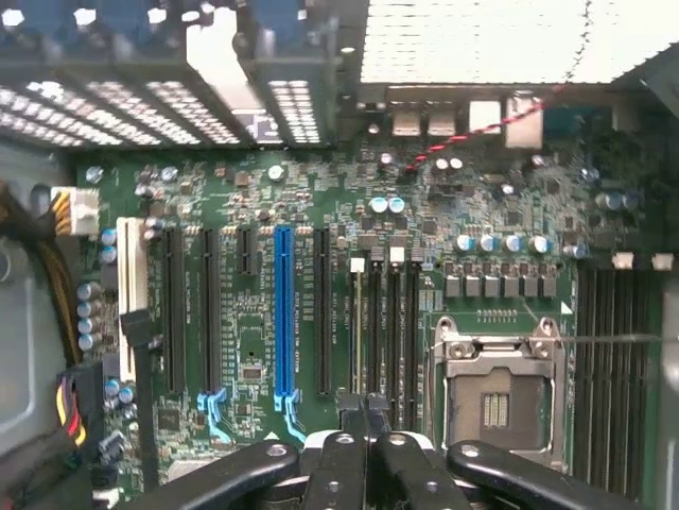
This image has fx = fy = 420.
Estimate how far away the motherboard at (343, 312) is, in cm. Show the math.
True span: about 27.1 cm
Opposite edges: (80, 328), (577, 299)
Span in the image = sqrt((577 - 80)^2 + (328 - 299)^2) = 498 px
Distance from the camera = focal length * true span / span in the image = 420 * 27.1 / 498 = 22.9 cm
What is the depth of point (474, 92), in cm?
19.3
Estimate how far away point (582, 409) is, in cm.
22.6
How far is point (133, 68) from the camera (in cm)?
12.2
